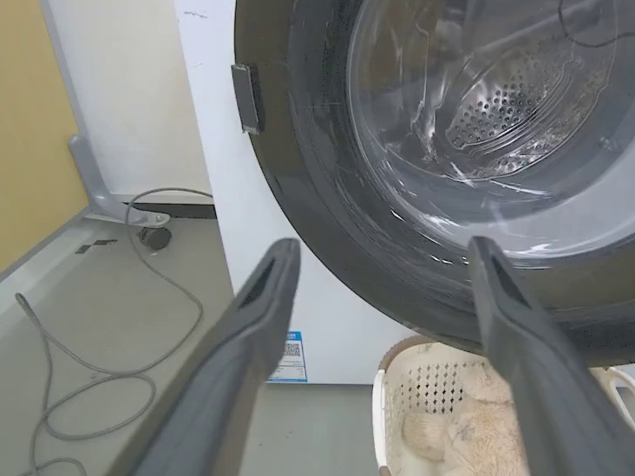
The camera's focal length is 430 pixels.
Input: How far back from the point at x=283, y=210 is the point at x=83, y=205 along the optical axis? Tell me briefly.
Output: Just about 0.652m.
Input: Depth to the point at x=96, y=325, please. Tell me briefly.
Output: Depth: 0.897m.
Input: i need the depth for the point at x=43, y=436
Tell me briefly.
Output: It's about 0.703m away.
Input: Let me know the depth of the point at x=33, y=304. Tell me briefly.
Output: Estimated at 0.978m.
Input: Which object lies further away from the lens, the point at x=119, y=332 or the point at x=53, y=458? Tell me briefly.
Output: the point at x=119, y=332
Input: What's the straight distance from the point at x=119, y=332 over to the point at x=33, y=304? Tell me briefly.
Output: Roughly 0.239m in a straight line.
